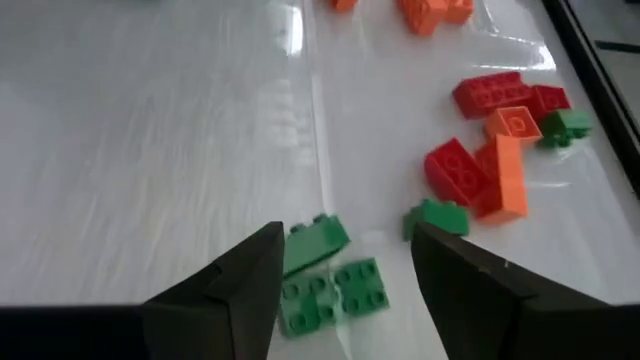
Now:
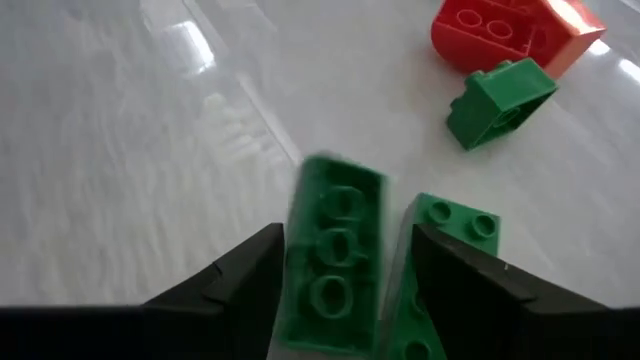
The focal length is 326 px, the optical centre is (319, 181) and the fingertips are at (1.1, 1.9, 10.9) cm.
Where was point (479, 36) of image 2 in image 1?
[451, 179]
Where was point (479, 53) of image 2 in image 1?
[447, 187]
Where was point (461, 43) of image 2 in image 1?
[438, 177]
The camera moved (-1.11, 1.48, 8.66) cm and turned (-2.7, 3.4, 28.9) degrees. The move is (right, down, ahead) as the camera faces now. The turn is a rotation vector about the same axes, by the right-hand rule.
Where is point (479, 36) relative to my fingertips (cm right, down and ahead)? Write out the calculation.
Same point in image 1: (451, 179)
Lens distortion: small
Without the rotation = (451, 179) rotated by (2.7, -3.4, -28.9) degrees = (410, 107)
Disparity in y = 107 - 36 = 71 px
Pixels from centre = 107 - 181 = -74 px
Depth = (focal length · move down - pixels from centre · move ahead) / disparity = (326 · 1.48 - (-74) · 8.66) / 71 = (482.48 - (-640.84)) / 71 = 1123.32 / 71 = 15.8 cm
Right of the camera = (x - centre x) · depth / focal length = (479 - 319) · 15.8 / 326 = 7.8 cm
Down from the camera = (y - centre y) · depth / focal length = (36 - 181) · 15.8 / 326 = -7.0 cm
From the fingertips = (right, down, depth) - fingertips = (7.8, -7.0, 15.8) - (1.1, 1.9, 10.9) = (6.7, -8.9, 4.9) cm
Would closing now pinch that exact spot? no
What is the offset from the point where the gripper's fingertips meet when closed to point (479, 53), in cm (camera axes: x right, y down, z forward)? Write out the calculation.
Same point in image 1: (447, 187)
Lens distortion: small
Without the rotation = (447, 187) rotated by (2.7, -3.4, -28.9) degrees = (410, 115)
Disparity in x = 410 - 479 = -69 px
Pixels from centre = 410 - 319 = 91 px
Depth = (focal length · move right - pixels from centre · move ahead) / disparity = (326 · (-1.11) - 91 · 8.66) / (-69) = (-361.86 - 788.06) / (-69) = -1149.92 / (-69) = 16.7 cm
Right of the camera = (x - centre x) · depth / focal length = (479 - 319) · 16.7 / 326 = 8.2 cm
Down from the camera = (y - centre y) · depth / focal length = (53 - 181) · 16.7 / 326 = -6.6 cm
From the fingertips = (right, down, depth) - fingertips = (8.2, -6.6, 16.7) - (1.1, 1.9, 10.9) = (7.1, -8.5, 5.8) cm
Would closing now pinch that exact spot? no
